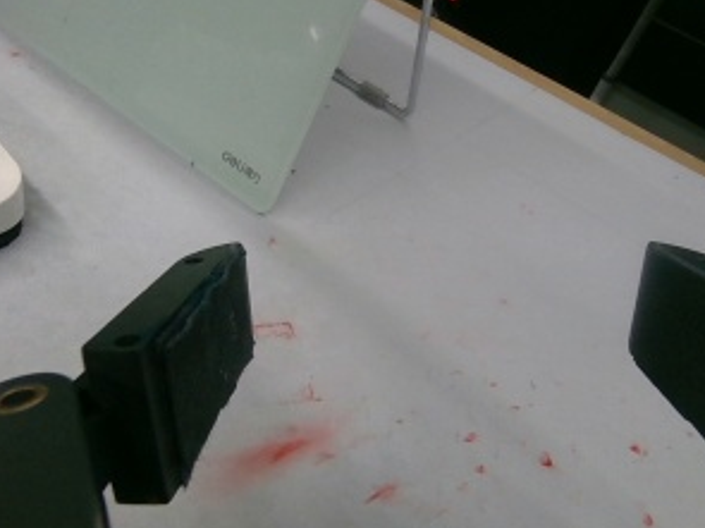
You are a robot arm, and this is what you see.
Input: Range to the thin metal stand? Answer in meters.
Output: 0.292
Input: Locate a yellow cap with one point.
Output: can't see any yellow cap
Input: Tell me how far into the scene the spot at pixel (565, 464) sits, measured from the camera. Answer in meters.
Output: 0.174
